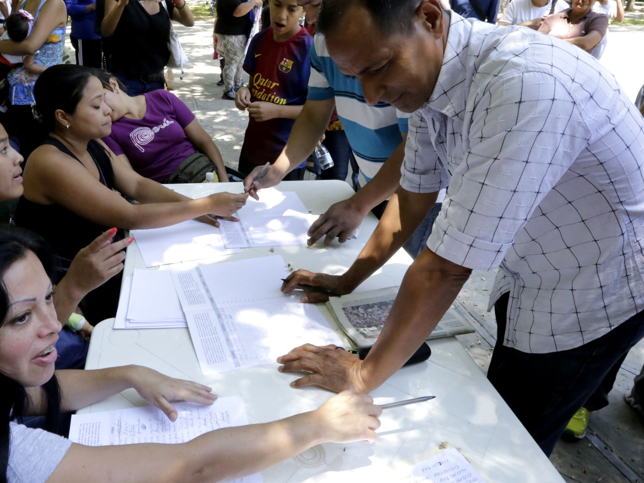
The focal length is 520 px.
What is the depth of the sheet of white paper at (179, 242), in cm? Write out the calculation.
Edge pixels: (144, 261), (239, 249)
Actual span ≈ 34.3 cm
Apparent span = √((239 - 144)² + (261 - 249)²) = 96 px
Depth = focal length · actual span / apparent span = 520 · 34.3 / 96 = 185.8 cm
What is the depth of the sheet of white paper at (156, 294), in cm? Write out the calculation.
Edge pixels: (126, 314), (184, 314)
Actual span ≈ 16.7 cm
Apparent span = 184 - 126 = 58 px
Depth = focal length · actual span / apparent span = 520 · 16.7 / 58 = 149.7 cm
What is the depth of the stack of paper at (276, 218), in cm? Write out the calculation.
Edge pixels: (218, 222), (317, 216)
Actual span ≈ 37.6 cm
Apparent span = √((317 - 218)² + (222 - 216)²) = 99 px
Depth = focal length · actual span / apparent span = 520 · 37.6 / 99 = 197.5 cm
